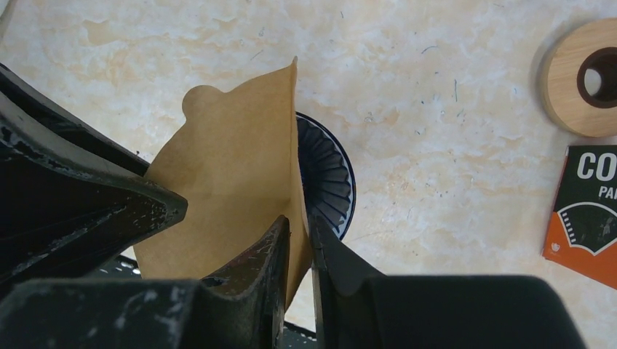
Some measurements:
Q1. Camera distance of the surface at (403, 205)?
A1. About 369 mm.

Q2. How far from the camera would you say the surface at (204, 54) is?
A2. The surface at (204, 54) sits about 358 mm away.

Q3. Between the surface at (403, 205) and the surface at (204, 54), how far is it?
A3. Straight line: 289 mm.

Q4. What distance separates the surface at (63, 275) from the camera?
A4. Looks like 106 mm.

